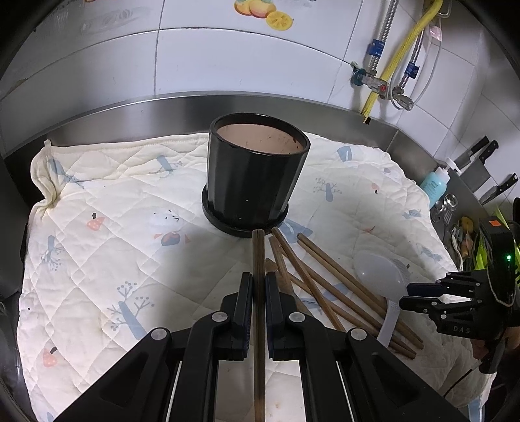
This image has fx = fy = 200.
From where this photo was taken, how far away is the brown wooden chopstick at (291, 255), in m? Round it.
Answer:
It's roughly 0.22m from the lens.
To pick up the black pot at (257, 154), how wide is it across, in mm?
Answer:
I'd estimate 91mm.
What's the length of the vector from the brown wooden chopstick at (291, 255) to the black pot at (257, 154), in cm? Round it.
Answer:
12cm
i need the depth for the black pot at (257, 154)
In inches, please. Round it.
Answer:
Close to 6in.
